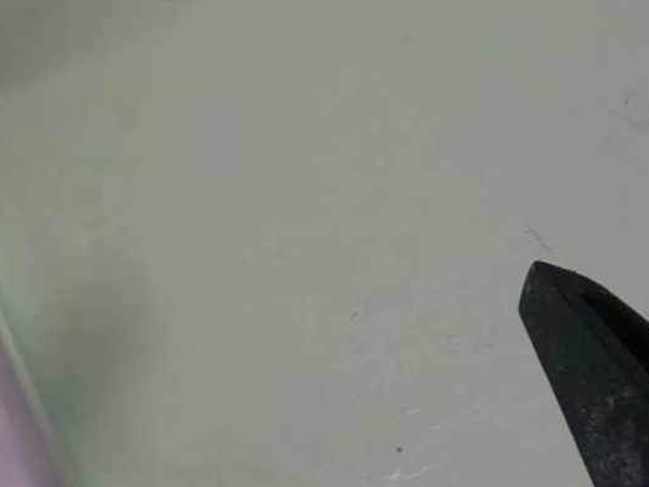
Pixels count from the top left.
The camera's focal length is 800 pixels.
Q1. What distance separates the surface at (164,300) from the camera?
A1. 22.1 cm

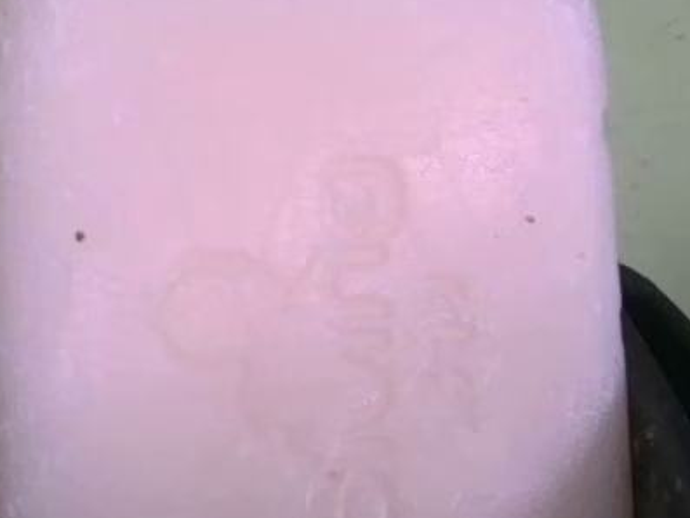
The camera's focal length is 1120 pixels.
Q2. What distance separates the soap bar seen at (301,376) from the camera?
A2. 10.6 cm

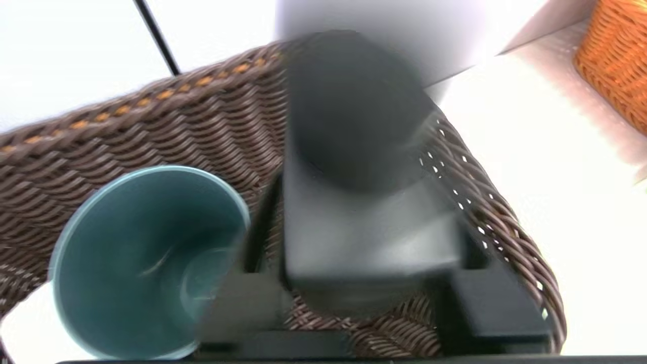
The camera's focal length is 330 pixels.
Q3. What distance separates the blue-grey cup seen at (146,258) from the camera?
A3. 18.1 cm

